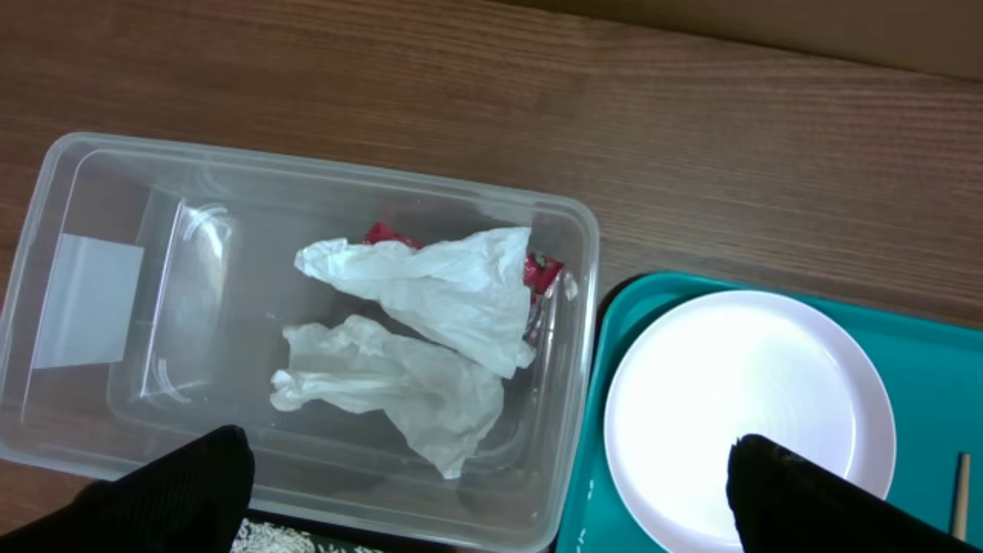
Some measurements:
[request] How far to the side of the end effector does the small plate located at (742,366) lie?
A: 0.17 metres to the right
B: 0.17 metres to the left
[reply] A: 0.17 metres to the right
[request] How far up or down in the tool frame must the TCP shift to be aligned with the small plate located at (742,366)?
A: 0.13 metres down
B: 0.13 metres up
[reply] A: 0.13 metres down
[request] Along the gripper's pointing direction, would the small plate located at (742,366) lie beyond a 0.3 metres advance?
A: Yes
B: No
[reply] B: No
